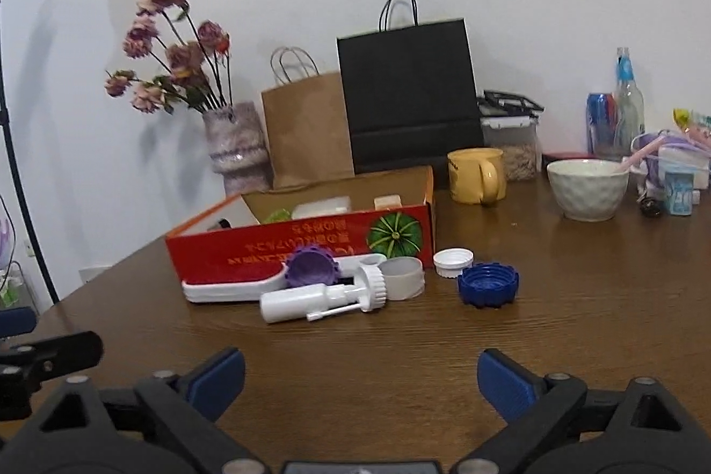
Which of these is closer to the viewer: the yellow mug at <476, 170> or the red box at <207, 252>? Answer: red box
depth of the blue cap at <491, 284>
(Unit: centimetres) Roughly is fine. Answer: 34
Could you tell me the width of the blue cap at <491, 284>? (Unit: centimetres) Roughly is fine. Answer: 5
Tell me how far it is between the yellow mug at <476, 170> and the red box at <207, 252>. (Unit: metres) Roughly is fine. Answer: 0.41
